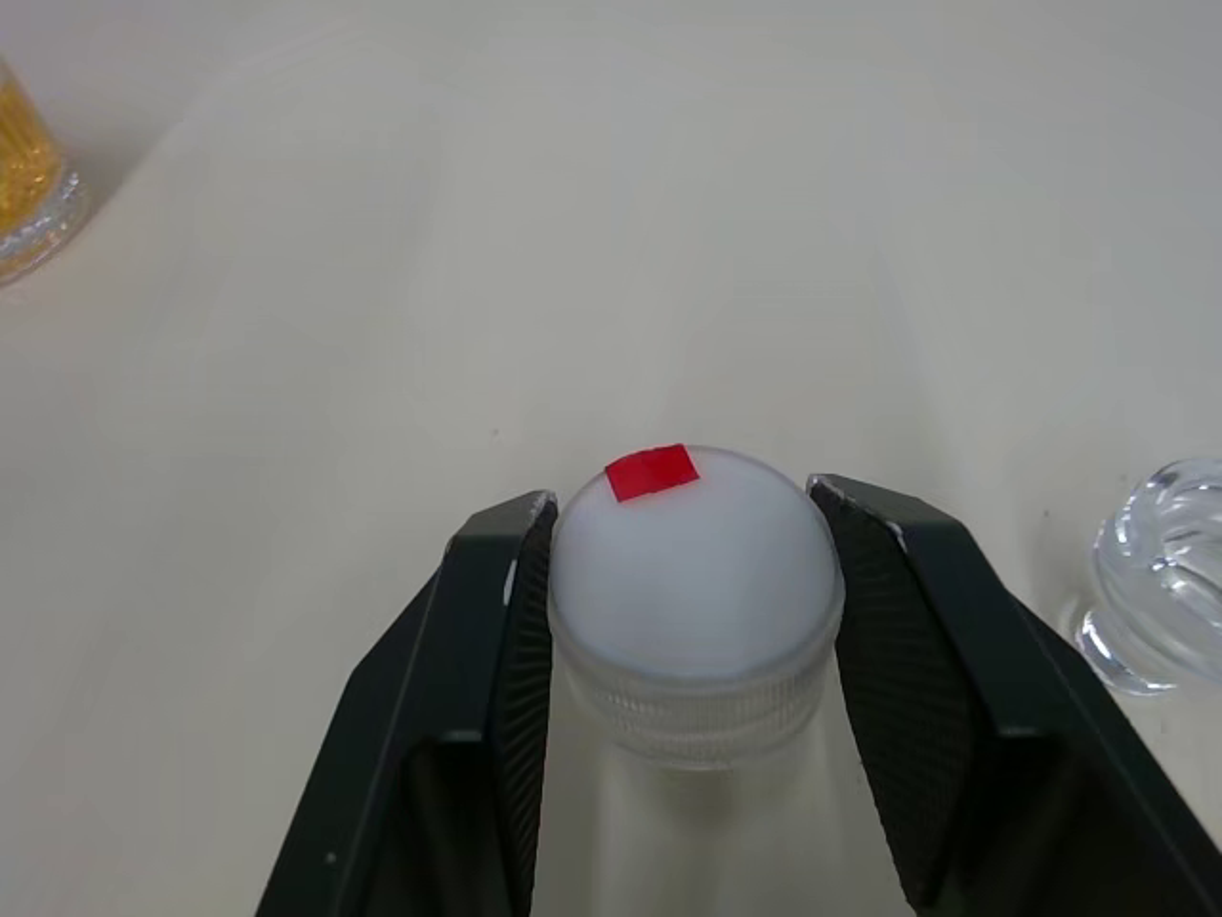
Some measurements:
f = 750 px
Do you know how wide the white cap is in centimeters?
3.2 centimetres
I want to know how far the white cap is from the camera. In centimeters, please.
8.2 centimetres
